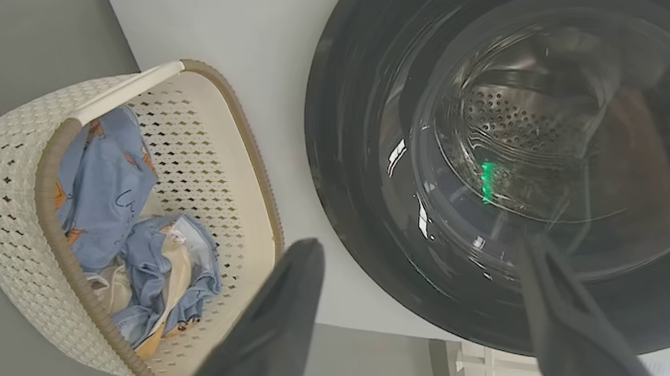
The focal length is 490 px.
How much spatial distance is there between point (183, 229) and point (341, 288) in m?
0.203

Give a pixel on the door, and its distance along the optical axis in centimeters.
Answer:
(583,104), 44.3 centimeters

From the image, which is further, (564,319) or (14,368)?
(14,368)

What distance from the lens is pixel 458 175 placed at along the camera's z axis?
0.534m

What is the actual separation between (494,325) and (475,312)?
2.6cm

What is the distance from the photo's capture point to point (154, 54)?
1.713 feet

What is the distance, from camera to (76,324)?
43.5cm

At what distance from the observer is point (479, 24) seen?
39.4 centimetres

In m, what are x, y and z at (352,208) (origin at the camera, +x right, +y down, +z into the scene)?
(0.019, 0.021, 0.510)

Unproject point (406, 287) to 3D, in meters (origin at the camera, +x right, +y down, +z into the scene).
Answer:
(0.079, 0.111, 0.545)

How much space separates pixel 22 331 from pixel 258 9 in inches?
13.56

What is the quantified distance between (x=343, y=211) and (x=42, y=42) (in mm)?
309

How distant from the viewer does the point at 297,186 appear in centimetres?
56.7

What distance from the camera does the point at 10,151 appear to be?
0.382 meters

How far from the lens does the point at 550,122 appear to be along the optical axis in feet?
1.547

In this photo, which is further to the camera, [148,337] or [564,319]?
[148,337]

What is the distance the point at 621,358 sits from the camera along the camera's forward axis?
0.069 m
